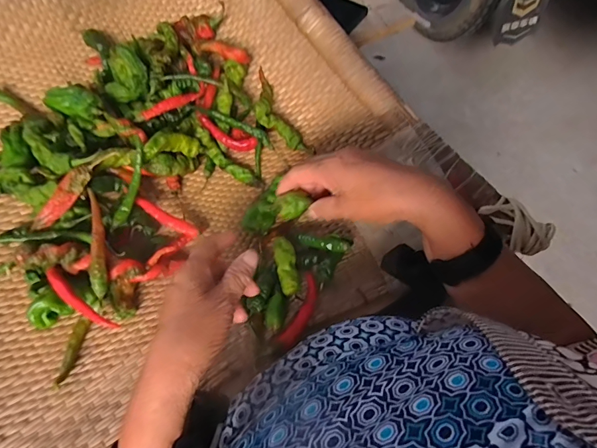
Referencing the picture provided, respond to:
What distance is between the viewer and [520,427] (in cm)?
19.4

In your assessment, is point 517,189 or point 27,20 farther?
point 517,189

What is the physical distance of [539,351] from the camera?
0.239 meters

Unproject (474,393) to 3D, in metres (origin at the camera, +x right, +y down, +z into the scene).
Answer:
(0.097, 0.094, 0.217)

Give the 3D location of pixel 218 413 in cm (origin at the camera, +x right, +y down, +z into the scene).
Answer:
(-6.7, 16.0, 33.2)

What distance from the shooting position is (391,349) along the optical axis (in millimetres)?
277

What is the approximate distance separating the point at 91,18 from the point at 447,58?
1120mm

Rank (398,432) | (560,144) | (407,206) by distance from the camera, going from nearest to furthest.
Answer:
(398,432) < (407,206) < (560,144)

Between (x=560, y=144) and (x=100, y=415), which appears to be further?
(x=560, y=144)

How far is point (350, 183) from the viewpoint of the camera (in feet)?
1.114

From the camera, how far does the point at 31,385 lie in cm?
37.3

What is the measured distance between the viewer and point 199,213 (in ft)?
1.607

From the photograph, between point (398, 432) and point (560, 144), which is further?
point (560, 144)

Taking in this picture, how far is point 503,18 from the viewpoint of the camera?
1.184 metres

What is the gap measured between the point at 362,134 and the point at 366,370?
1.094ft

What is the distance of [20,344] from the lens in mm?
396

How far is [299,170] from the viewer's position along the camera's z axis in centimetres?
37.7

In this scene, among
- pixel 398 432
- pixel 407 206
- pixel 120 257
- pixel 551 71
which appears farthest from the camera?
pixel 551 71

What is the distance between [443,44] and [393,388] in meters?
1.325

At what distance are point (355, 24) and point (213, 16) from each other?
0.236m

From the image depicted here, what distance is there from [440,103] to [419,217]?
99.0 cm

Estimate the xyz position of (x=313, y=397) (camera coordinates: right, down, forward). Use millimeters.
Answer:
(10, 117, 263)

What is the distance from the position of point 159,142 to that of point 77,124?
0.101m
